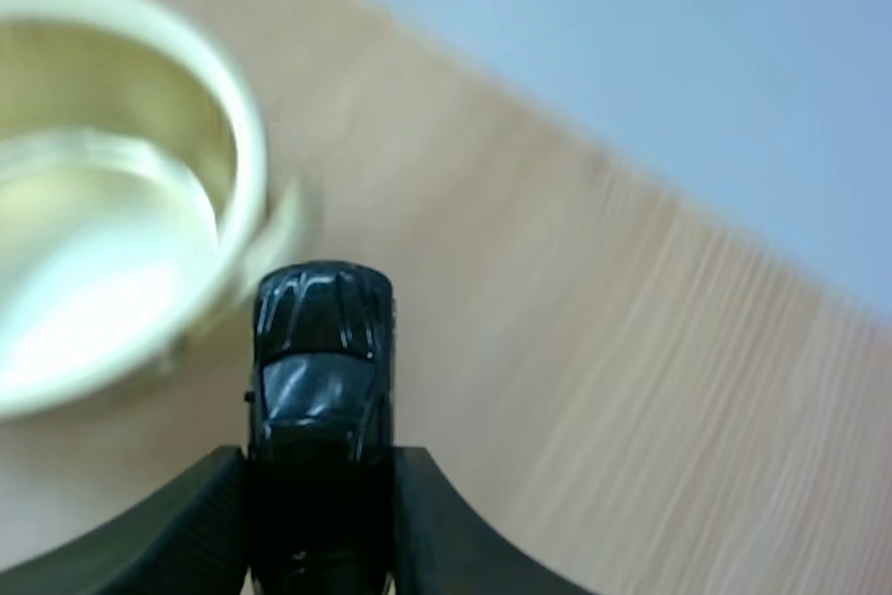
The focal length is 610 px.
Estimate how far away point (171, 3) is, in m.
0.33
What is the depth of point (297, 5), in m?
0.34
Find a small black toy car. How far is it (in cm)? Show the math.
Position in the image: (321, 396)
Edges: (249, 444), (391, 446)
Span in pixels = sqrt((391 - 249)^2 + (446 - 444)^2) = 142 px
Real span ≈ 2.6 cm
Depth = focal length * real span / span in pixels = 610 * 2.6 / 142 = 11.2 cm
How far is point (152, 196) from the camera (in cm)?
26.3
